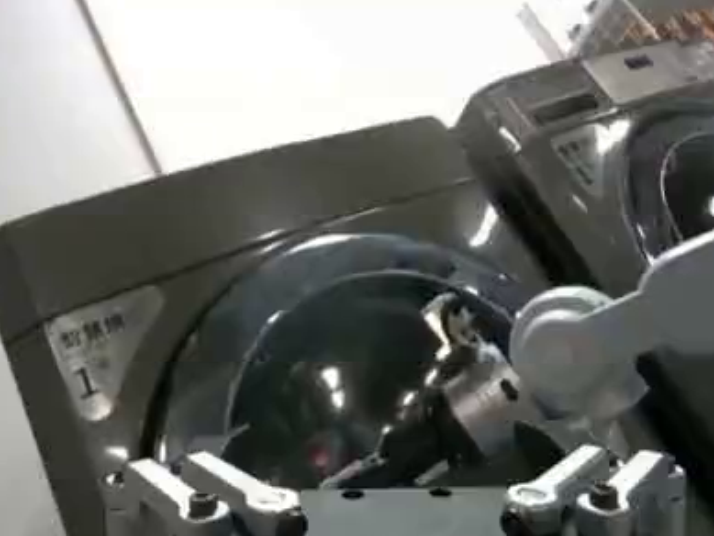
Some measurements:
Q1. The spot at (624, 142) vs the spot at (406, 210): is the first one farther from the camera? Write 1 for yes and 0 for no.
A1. 1

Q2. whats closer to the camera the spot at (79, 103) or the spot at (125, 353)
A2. spot at (125, 353)

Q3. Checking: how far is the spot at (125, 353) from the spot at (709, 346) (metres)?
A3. 0.531

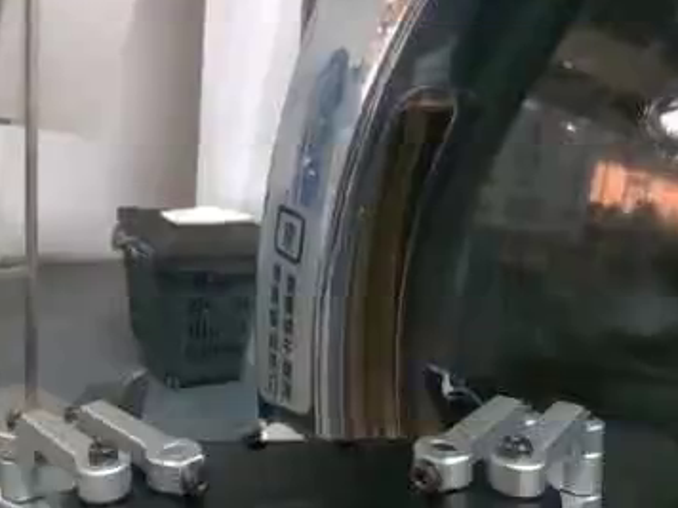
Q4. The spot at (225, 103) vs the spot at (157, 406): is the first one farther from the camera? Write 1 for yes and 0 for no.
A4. 1

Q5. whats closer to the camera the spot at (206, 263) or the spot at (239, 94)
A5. spot at (206, 263)

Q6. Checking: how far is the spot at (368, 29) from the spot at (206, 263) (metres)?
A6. 1.362

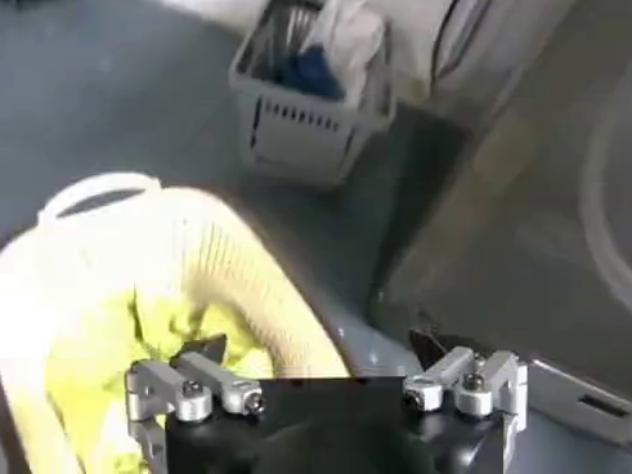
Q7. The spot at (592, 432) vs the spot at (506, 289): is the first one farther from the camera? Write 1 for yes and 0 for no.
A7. 1

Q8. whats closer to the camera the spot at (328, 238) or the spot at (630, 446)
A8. spot at (630, 446)

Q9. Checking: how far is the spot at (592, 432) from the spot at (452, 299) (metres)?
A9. 0.245

